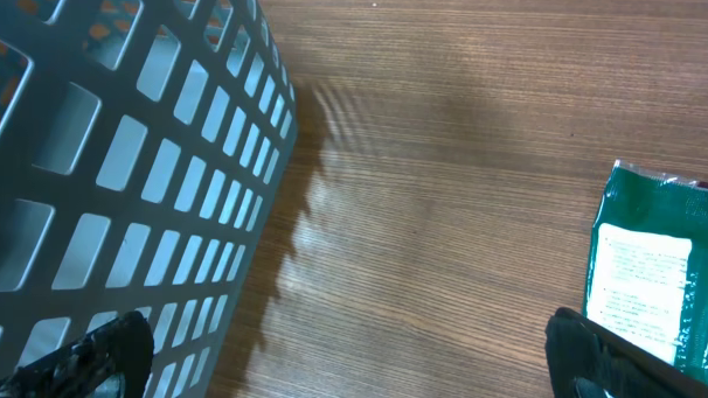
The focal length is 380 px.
Along the viewing direction, how far away is point (595, 106)?

292 millimetres

Depth reading at point (304, 131)?

338 millimetres

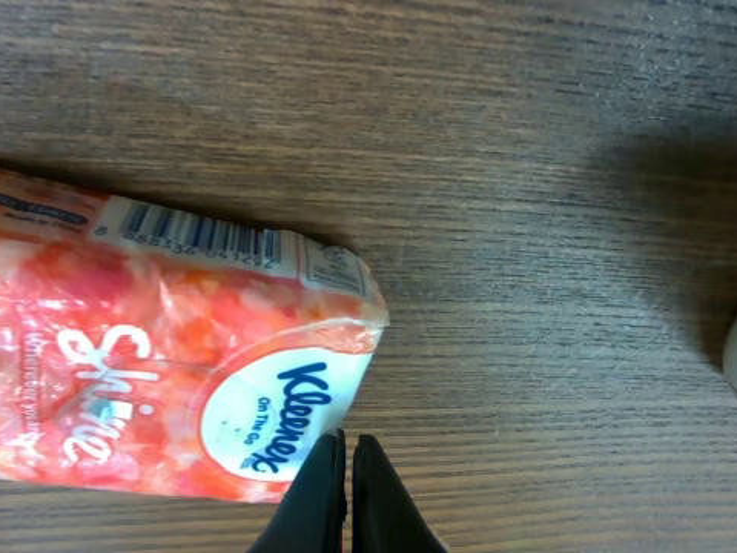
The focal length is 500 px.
Along the viewing direction, how far away is point (59, 386)?

77 millimetres

Depth reading at point (438, 401)?

130 millimetres

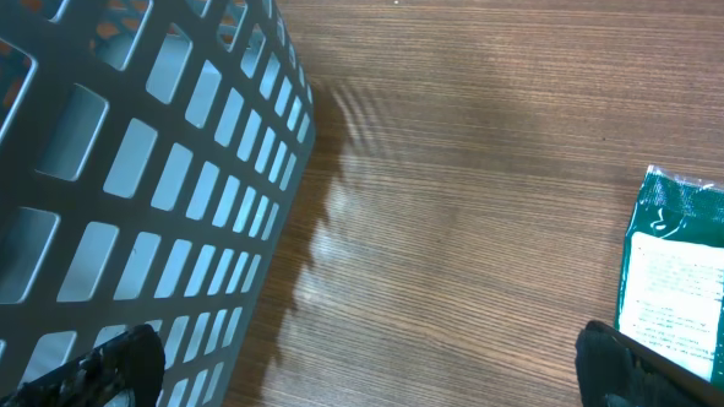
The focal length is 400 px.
Along the viewing direction, how far away is point (52, 190)?

118 millimetres

Depth reading at point (426, 247)?

296 millimetres

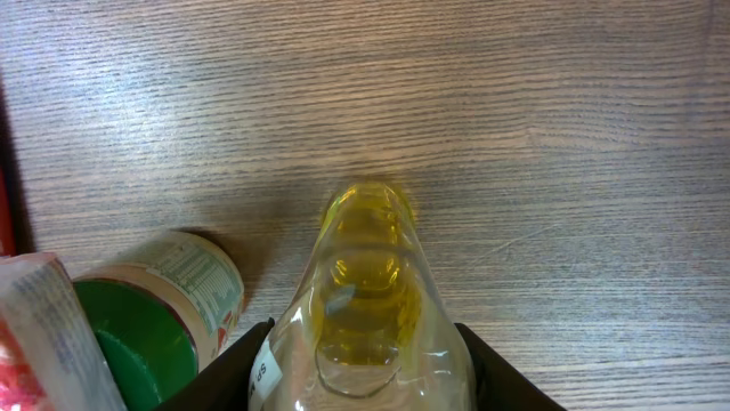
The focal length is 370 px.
Along the viewing direction, how far away is point (542, 154)?

177 millimetres

Depth reading at point (300, 282)?

194 millimetres

